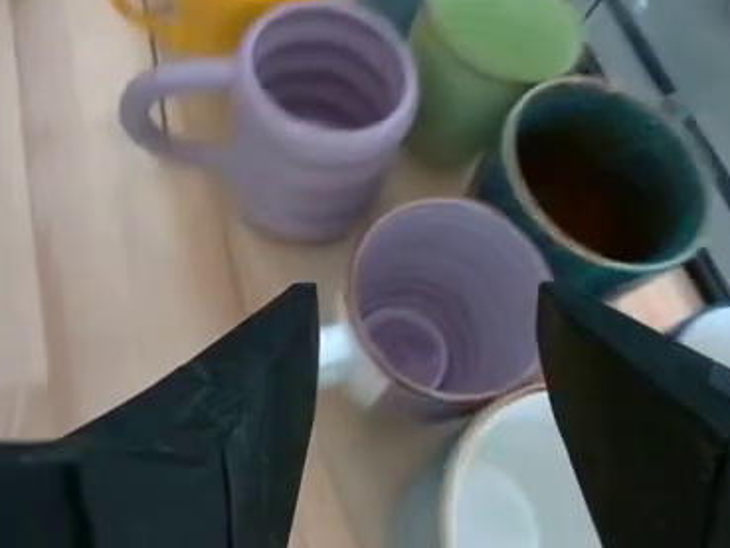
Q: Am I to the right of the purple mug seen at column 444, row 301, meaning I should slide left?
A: No.
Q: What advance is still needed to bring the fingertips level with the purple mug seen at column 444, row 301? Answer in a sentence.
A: Ignoring sideways offset, the purple mug seen at column 444, row 301 is ahead of the fingertips along the approach axis by 16.5cm.
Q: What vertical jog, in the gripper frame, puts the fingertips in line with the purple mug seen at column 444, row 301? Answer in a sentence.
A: The gripper's vertical error to the purple mug seen at column 444, row 301, expressed in its own frame, is 9.4cm down.
